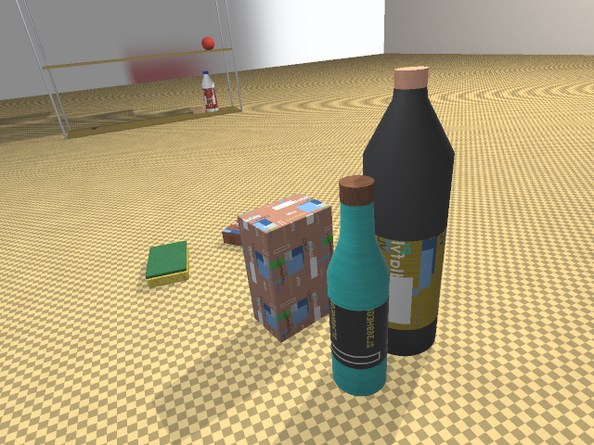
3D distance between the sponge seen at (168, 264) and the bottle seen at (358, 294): 39.3 centimeters
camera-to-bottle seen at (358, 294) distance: 34.0 centimeters
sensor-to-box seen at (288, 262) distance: 44.1 centimeters
